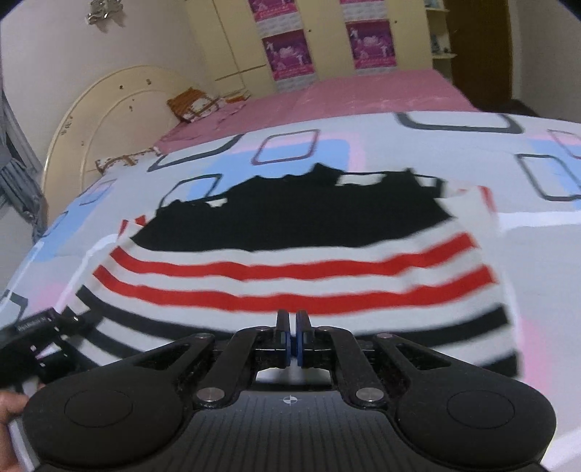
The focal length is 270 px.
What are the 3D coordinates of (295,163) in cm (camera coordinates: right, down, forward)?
(0.6, -13.0, 38.8)

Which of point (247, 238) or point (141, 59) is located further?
point (141, 59)

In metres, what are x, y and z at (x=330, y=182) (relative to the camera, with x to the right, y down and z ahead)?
(0.047, -0.083, 0.315)

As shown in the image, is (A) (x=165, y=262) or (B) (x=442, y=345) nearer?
(B) (x=442, y=345)

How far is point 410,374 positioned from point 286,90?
270.3 centimetres

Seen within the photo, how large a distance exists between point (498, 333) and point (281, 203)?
10.08 inches

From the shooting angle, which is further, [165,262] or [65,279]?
[65,279]

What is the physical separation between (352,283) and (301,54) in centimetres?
252.8

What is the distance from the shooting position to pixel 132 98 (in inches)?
51.85

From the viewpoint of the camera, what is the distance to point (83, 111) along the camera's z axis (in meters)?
0.992

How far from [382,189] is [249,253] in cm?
15.4

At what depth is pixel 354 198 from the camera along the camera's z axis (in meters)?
0.281

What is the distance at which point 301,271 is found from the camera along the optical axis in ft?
0.732

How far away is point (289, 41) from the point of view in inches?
74.14

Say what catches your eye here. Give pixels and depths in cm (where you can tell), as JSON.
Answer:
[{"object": "small striped sweater", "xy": [291, 261], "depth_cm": 23.3}, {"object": "pink sheet", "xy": [345, 94], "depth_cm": 131.9}, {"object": "cream headboard", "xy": [109, 120], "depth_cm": 117.6}, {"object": "brown door", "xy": [479, 47]}, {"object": "patterned bedspread", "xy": [537, 261]}, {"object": "pillow", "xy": [196, 104], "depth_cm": 175.5}]

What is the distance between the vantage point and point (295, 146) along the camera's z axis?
17.01 inches

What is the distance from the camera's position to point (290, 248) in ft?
0.805

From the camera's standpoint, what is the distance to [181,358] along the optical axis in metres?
0.072
